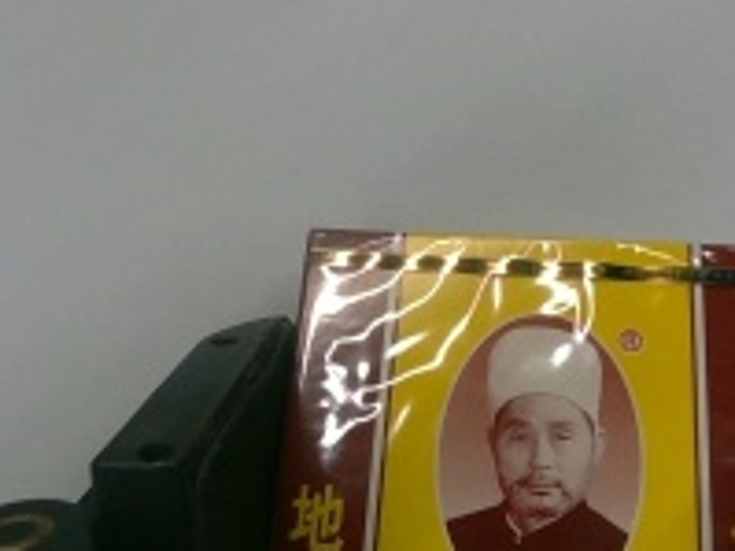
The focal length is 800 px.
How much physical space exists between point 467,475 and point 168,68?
92 mm

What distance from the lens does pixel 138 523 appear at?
6.7cm

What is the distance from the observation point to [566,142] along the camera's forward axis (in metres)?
0.128

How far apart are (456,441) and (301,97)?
0.072 metres

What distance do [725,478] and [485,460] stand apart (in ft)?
0.087

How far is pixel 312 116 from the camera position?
0.447ft

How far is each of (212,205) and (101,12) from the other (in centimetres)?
4.5

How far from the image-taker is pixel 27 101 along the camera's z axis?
0.475ft

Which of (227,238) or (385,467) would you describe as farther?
(227,238)

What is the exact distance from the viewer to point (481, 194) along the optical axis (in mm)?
127

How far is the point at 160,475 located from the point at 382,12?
10.0 centimetres

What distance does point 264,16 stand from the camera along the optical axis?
14.5 cm

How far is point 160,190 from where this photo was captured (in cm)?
13.5

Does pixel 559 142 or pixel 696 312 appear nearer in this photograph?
pixel 696 312

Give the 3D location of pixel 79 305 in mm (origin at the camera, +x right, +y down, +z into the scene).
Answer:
(-44, 5, 129)

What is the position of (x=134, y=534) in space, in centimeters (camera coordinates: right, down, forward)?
(-1.9, 2.2, 6.8)

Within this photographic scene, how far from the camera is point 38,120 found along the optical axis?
0.469 feet

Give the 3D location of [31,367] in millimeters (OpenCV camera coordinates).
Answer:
(-50, 14, 126)

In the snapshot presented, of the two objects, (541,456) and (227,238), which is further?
(227,238)

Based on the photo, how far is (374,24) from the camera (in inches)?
5.58

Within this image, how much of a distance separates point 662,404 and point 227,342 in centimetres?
4.9
